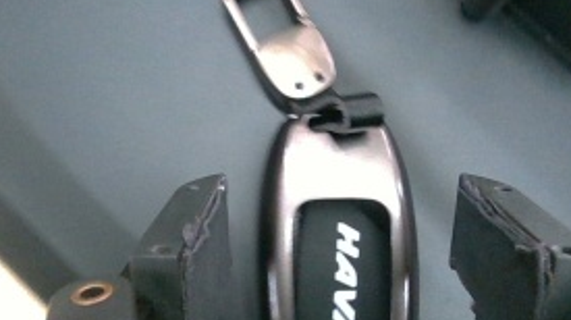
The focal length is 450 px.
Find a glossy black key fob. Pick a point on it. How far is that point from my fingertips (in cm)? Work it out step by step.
Where the fingertips would meet: at (337, 217), depth ≈ 11.2 cm
Glossy black key fob: at (337, 212), depth ≈ 10.3 cm
Ahead = object depth − fingertip depth = 10.3 − 11.2 = -0.9 cm
Right of the fingertips ≈ -0.1 cm
Down from the fingertips ≈ -0.2 cm
Total distance = √(ahead² + right² + down²) = √((-0.9)² + (-0.1)² + (-0.2)²) = 0.9 cm
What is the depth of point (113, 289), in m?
0.066
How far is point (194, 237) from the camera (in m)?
0.073
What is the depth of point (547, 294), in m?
0.070
